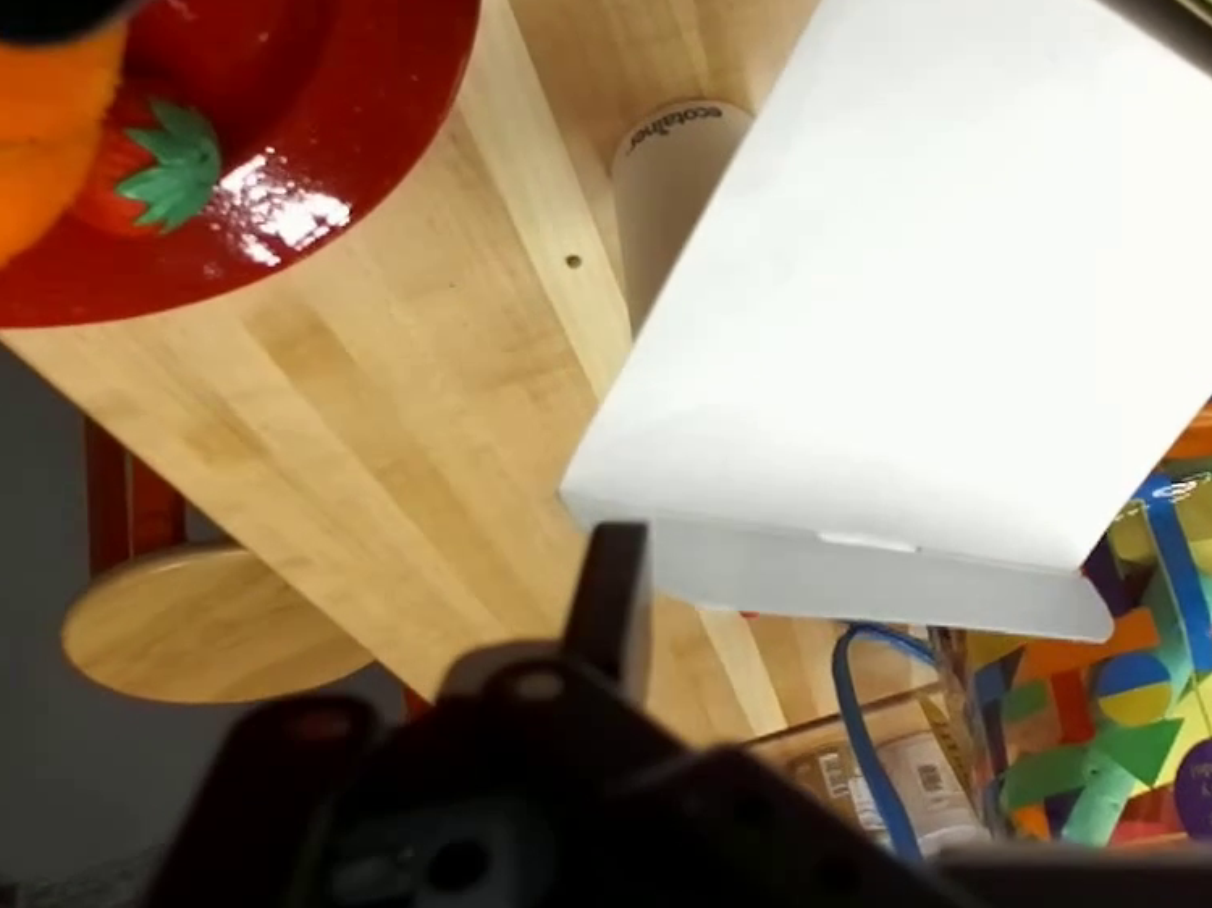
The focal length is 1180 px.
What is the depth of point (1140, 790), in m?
0.590
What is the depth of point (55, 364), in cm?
41.8
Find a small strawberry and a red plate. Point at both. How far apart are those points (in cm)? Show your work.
Small strawberry: at (152, 178), depth: about 31.5 cm
Red plate: at (303, 36), depth: about 32.5 cm
Offset in the image plane: about 5.5 cm
Depth offset = 32.5 - 31.5 = 1.0 cm
Straight-line distance = sqrt(offset in the image plane^2 + depth offset^2) = sqrt(5.5^2 + 1.0^2) = 5.6 cm
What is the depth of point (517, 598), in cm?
64.9
